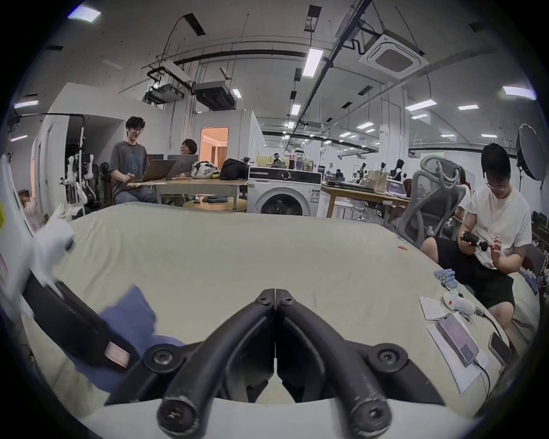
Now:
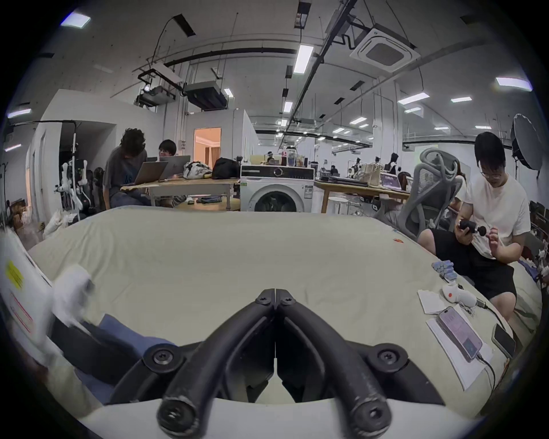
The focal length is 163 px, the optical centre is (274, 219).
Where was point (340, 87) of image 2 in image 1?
[348, 91]
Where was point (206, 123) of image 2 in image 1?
[214, 122]
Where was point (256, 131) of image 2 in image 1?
[263, 132]
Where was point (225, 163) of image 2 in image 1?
[234, 164]
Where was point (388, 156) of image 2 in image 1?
[394, 162]
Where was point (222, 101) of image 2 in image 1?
[230, 101]
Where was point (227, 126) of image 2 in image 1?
[234, 126]
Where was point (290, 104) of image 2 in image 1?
[298, 106]
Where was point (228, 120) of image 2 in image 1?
[235, 120]
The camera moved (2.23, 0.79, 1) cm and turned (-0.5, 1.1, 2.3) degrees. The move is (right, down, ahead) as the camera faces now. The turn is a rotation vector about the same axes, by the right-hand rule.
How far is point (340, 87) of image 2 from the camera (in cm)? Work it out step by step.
Match in image 1: (348, 91)
Lens distortion: too large to triangulate
Depth by eye ≈ 547.4 cm
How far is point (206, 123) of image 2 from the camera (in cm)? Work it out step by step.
Match in image 1: (214, 122)
Lens distortion: too large to triangulate
Depth by eye ≈ 507.7 cm
